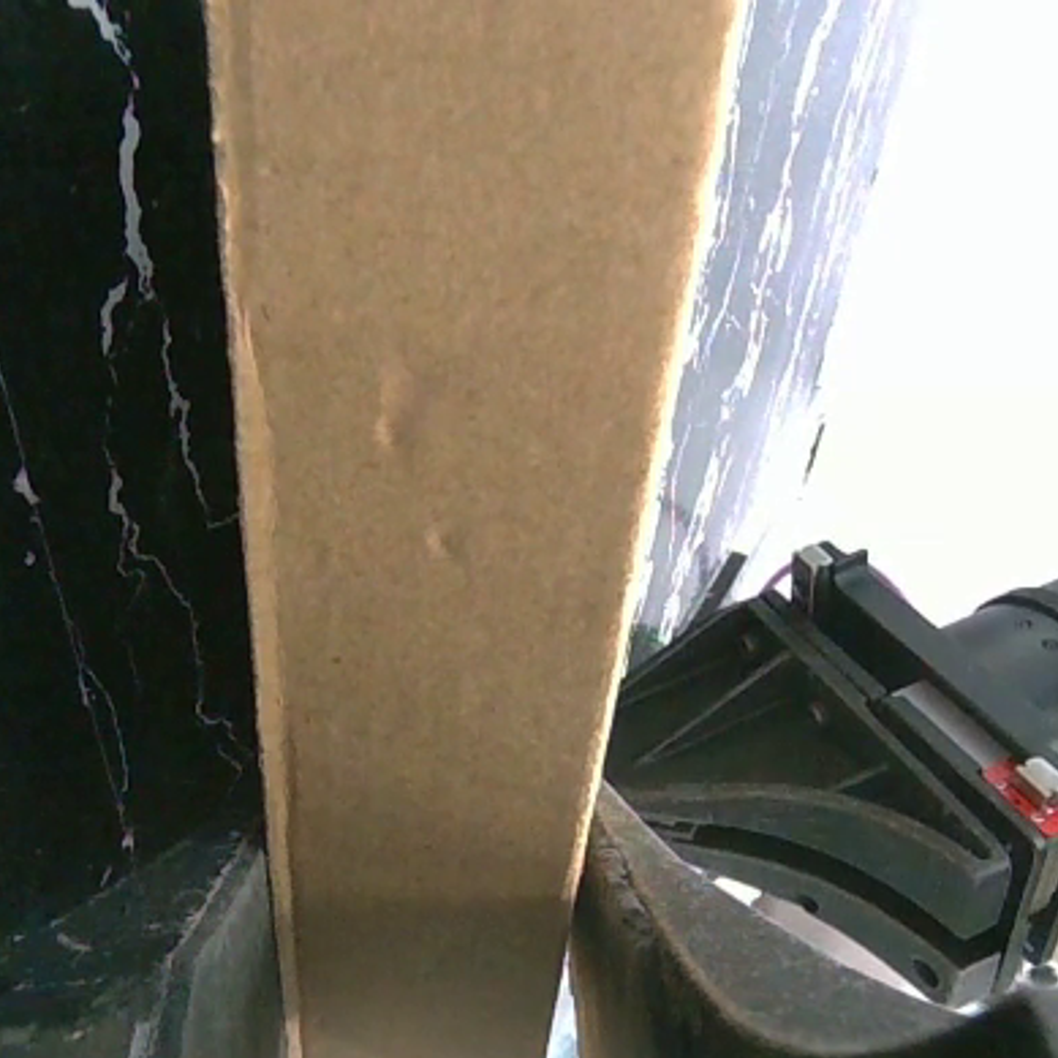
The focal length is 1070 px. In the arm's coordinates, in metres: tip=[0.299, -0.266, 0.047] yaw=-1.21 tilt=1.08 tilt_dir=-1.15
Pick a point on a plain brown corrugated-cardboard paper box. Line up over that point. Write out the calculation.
Plain brown corrugated-cardboard paper box: pixel (469, 189)
Where the gripper would land: (229, 703)
Gap right in the image ~ -0.014 m (measured in the arm's xy plane; from this camera angle, the point appears right of the landing spot)
Gap up in the image ~ 0.092 m
Image right, in the arm's axes = (cos(yaw), sin(yaw)) = (cos(-1.21), sin(-1.21)) = (0.353, -0.936)
Image up, in the arm's axes = (-sin(yaw), cos(yaw)) = (0.936, 0.353)
Move = gap right * image right + gap up * image up = -0.014 * (0.353, -0.936) + 0.092 * (0.936, 0.353) = (0.081, 0.046) m
Target = tip + move = (0.299, -0.266) + (0.081, 0.046) = (0.380, -0.220) m
Length of the move = sqrt(0.081**2 + 0.046**2) = 0.093 m
Lined up before the move (within 0.02 m)? 0.093 >= 0.02, so no
